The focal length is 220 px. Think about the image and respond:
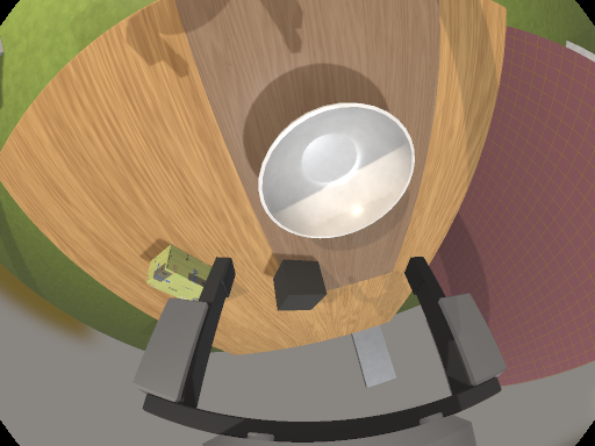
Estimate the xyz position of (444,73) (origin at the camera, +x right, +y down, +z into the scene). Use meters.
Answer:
(0.154, -0.156, 0.159)

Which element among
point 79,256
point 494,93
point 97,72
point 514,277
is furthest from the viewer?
point 514,277

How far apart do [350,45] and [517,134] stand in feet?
1.682

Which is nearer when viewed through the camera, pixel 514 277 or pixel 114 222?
pixel 114 222

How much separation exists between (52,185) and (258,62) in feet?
0.966

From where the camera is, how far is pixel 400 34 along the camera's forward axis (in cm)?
12.9

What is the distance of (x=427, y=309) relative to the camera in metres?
0.074

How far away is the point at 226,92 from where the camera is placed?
0.504 ft

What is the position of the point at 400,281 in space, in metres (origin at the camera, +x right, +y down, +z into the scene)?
(0.268, 0.153, 0.522)

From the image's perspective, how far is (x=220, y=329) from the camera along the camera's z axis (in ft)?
1.841

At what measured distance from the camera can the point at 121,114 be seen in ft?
0.460

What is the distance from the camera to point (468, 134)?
0.219 metres

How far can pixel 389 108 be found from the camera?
186 millimetres

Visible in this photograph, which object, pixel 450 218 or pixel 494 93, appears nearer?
pixel 494 93

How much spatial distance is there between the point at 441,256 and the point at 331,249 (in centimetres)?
72.7

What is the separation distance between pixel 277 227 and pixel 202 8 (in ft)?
0.822

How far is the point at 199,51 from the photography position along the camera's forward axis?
0.123 metres
